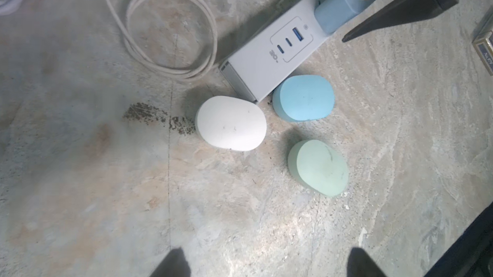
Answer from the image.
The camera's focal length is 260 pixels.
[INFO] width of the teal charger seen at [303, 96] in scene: 39 mm
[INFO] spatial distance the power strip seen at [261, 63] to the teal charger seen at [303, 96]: 49 mm
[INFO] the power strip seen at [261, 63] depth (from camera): 222 mm
